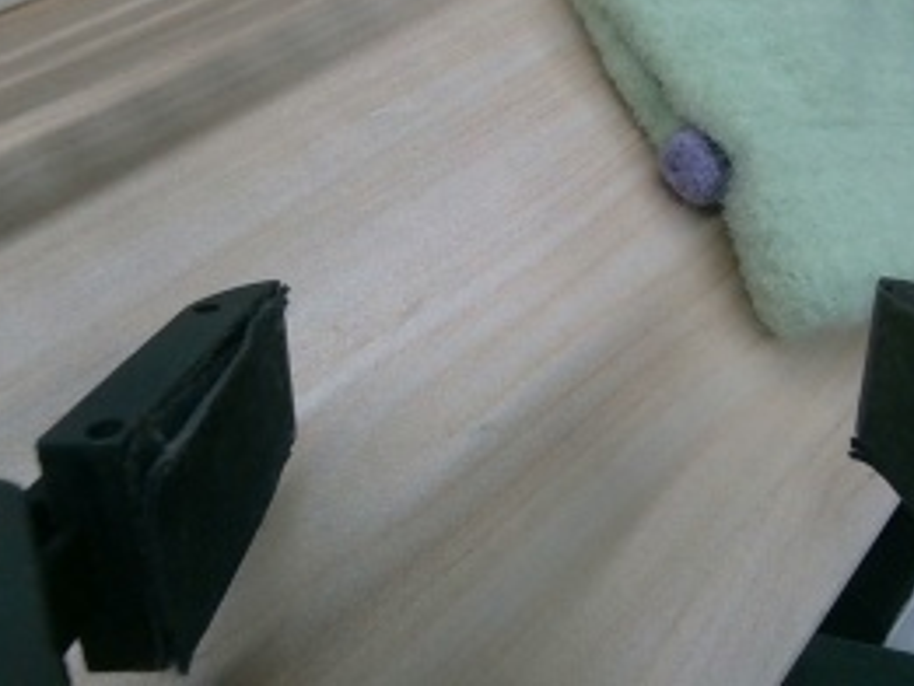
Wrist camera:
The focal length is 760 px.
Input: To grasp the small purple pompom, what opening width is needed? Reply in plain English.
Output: 15 millimeters wide.
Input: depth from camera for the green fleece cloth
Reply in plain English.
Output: Roughly 156 millimeters from the viewpoint.
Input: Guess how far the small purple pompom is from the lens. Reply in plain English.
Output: Looks like 146 millimeters.
